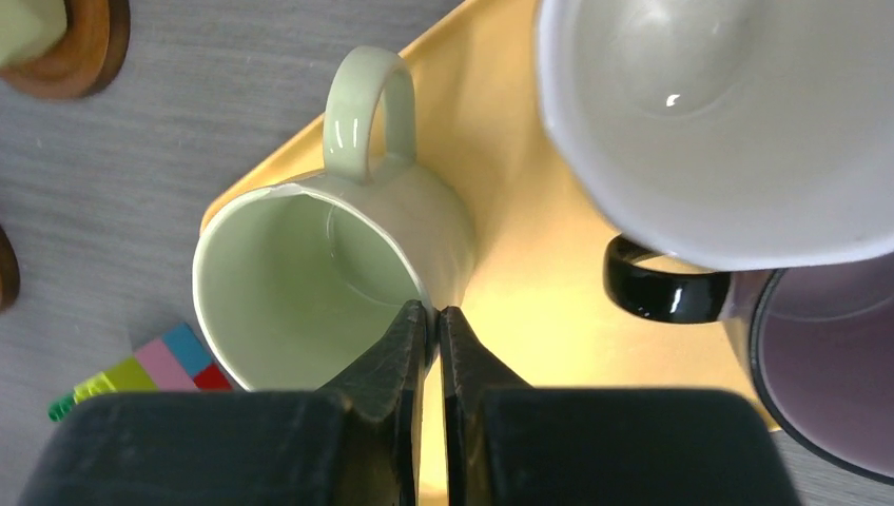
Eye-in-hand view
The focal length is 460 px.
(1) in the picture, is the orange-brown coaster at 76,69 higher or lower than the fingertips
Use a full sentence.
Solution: The orange-brown coaster at 76,69 is higher in the picture.
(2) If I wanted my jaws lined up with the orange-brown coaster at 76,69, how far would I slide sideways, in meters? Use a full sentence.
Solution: The lateral offset of the orange-brown coaster at 76,69 from the gripper fingertips is 0.186 m to the left.
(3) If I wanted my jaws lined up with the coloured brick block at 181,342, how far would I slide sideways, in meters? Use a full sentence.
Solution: The lateral offset of the coloured brick block at 181,342 from the gripper fingertips is 0.160 m to the left.
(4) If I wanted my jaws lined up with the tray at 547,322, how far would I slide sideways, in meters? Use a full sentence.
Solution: The lateral offset of the tray at 547,322 from the gripper fingertips is 0.055 m to the right.
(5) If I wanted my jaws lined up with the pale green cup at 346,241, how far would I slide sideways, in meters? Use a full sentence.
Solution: The lateral offset of the pale green cup at 346,241 from the gripper fingertips is 0.038 m to the left.
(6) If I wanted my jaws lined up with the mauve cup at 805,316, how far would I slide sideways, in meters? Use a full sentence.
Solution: The lateral offset of the mauve cup at 805,316 from the gripper fingertips is 0.150 m to the right.
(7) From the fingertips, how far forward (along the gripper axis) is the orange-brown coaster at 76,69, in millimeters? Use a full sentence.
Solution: Along where the gripper points, the separation between its tips and the orange-brown coaster at 76,69 is 144 mm.
